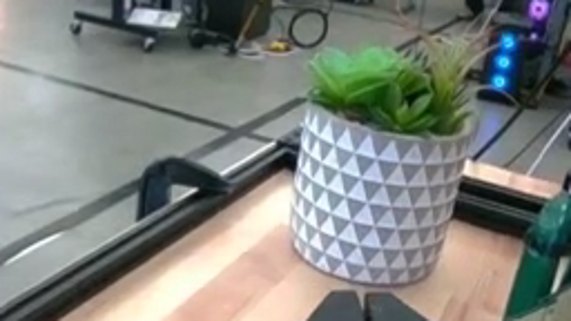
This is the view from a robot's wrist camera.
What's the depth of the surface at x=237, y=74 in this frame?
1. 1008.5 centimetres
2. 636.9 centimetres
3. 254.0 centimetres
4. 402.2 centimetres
4
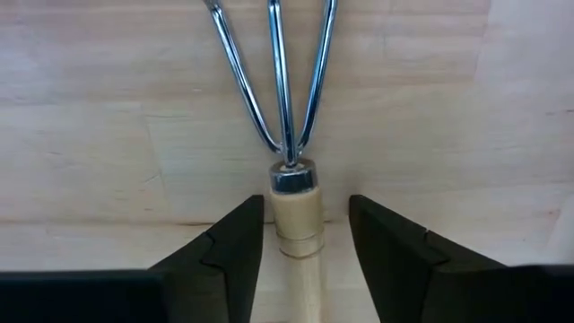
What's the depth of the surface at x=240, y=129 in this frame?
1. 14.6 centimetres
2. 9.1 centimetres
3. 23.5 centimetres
2
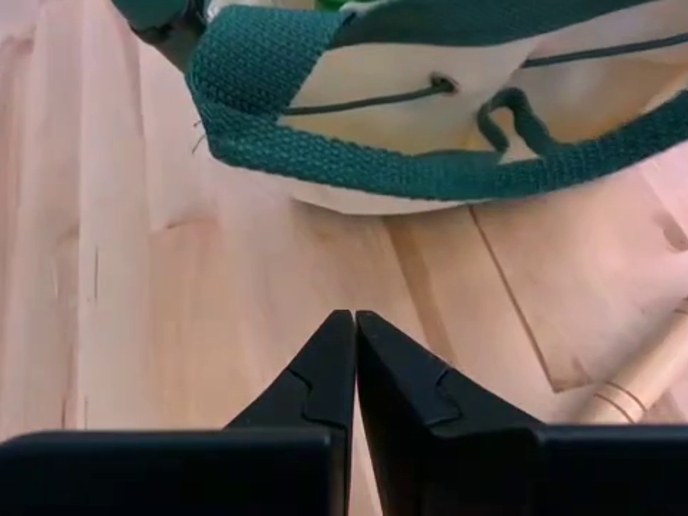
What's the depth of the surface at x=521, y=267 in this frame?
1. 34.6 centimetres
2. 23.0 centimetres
2
